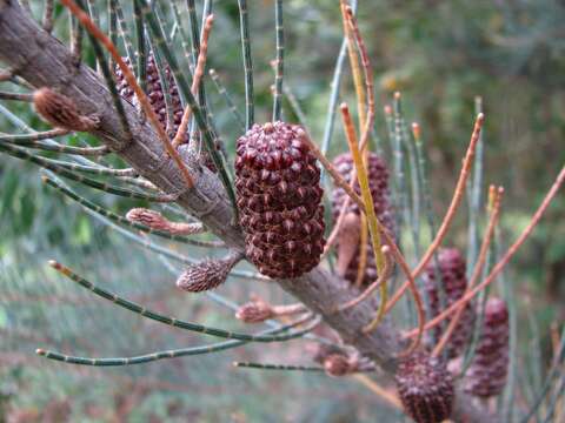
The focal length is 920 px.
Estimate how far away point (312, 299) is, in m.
0.18
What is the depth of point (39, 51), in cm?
13.2
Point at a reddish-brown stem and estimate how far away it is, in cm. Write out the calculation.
Location: (447, 214)
Edge pixels: (389, 310), (483, 115)
Size in the image = sqrt((483 - 389)^2 + (310 - 115)^2) = 216 px
True size ≈ 3.7 cm
Depth = focal length * true size / size in the image = 920 * 3.7 / 216 = 15.8 cm
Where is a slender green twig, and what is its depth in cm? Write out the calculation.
Location: (181, 322)
Edge pixels: (50, 263), (304, 334)
Size in the image = sqrt((304 - 50)^2 + (334 - 263)^2) = 264 px
True size ≈ 4.3 cm
Depth = focal length * true size / size in the image = 920 * 4.3 / 264 = 15.0 cm
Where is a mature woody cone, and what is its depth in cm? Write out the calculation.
Location: (279, 200)
Edge pixels: (268, 122), (290, 276)
Size in the image = sqrt((290 - 268)^2 + (276 - 122)^2) = 156 px
True size ≈ 2.5 cm
Depth = focal length * true size / size in the image = 920 * 2.5 / 156 = 14.7 cm
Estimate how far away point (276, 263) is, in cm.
15.4
